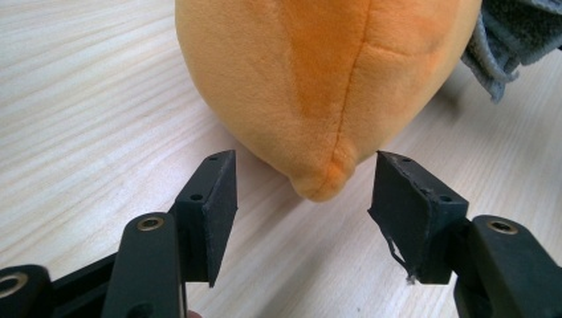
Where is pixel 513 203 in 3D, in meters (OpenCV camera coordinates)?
(0.131, 0.025, 0.161)

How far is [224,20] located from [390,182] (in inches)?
2.85

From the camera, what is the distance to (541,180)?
0.573 feet

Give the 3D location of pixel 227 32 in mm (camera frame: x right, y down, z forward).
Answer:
(-17, -40, 90)

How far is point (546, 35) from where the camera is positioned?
0.139 m

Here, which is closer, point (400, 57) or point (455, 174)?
point (400, 57)

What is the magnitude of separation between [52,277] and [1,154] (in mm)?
63

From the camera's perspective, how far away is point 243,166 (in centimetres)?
14.3

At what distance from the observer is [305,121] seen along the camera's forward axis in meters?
0.094

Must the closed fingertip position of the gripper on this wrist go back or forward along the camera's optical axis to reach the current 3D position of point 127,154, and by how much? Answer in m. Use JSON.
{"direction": "forward", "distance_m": 0.022}

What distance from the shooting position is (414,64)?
8.4 cm

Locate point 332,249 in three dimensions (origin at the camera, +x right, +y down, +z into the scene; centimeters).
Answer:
(2.3, 4.0, 12.8)

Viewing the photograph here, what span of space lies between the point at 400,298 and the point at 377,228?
3.1 cm

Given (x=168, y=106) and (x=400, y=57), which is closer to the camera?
(x=400, y=57)

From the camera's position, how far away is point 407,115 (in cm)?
9.7

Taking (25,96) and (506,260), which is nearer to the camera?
(506,260)

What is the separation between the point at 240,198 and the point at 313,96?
65 mm

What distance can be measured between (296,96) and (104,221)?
9.3 cm

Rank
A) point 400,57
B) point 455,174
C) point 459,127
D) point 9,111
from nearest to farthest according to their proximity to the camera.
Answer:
point 400,57
point 9,111
point 455,174
point 459,127

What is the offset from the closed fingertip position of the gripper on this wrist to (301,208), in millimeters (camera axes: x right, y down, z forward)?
(0, 16, 23)

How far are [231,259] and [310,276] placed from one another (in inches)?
1.33

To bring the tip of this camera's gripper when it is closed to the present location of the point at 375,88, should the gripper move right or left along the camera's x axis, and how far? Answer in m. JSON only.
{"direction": "right", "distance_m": 0.018}

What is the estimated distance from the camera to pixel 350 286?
0.393ft

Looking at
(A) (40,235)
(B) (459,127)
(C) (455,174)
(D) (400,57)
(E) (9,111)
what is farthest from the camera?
(B) (459,127)

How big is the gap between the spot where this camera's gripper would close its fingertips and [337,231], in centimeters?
3.6

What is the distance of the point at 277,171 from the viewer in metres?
0.145

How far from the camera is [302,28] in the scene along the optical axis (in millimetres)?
81
